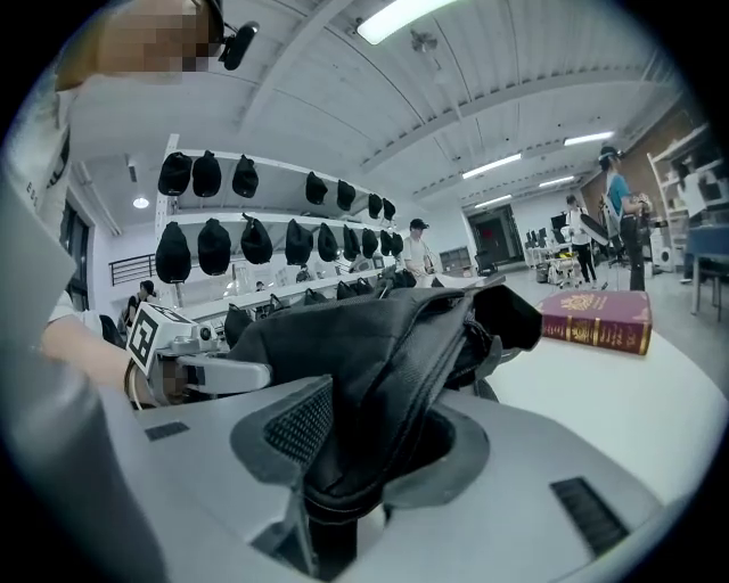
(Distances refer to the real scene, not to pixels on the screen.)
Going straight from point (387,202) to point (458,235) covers 3.61 metres.
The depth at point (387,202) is 1.75 metres.
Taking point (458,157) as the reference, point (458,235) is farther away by 1.75 metres.
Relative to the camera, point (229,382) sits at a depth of 0.12 metres.
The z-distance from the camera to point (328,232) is 1.11 metres.
